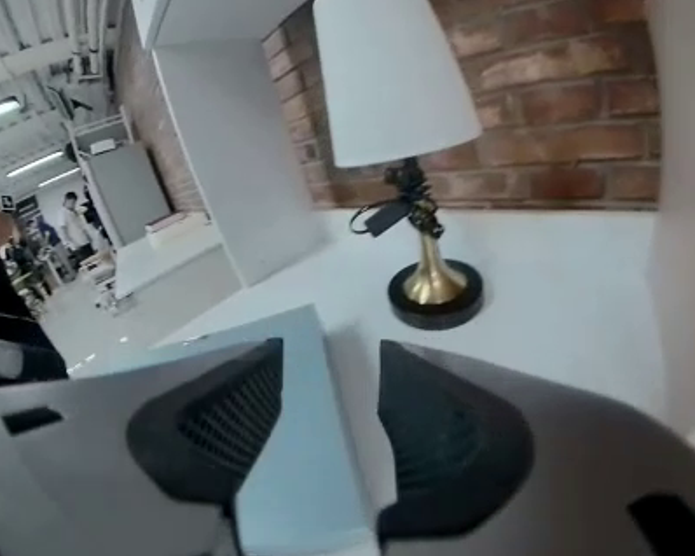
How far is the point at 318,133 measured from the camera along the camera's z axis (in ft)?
1.851

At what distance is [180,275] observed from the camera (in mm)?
910

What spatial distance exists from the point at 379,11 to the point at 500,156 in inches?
12.04

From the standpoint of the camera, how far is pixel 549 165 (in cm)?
31.9

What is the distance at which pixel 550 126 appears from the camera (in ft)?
0.931

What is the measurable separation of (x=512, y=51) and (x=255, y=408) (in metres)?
0.469

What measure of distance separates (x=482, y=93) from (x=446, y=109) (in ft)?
0.756

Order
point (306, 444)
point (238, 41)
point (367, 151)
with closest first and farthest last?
point (306, 444) < point (367, 151) < point (238, 41)

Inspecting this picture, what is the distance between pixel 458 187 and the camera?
437 mm

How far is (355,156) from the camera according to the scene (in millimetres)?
216

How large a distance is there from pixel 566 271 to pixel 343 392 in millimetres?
326

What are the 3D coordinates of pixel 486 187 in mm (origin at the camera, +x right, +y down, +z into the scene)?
(239, -143, 404)

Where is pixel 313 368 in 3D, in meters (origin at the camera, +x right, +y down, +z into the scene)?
(-0.030, 0.083, 0.245)

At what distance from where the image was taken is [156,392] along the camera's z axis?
0.191 ft

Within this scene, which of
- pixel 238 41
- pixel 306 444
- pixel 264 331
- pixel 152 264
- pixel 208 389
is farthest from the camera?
pixel 152 264

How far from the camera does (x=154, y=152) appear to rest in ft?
5.958

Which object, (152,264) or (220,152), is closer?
(220,152)

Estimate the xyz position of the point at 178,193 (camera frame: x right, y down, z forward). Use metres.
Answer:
(-1.341, -0.618, 1.779)

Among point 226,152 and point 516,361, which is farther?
point 226,152

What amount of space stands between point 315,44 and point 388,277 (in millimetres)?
505

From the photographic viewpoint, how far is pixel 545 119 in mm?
283

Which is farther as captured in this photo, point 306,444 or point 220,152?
point 220,152

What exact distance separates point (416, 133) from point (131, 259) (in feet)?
5.160
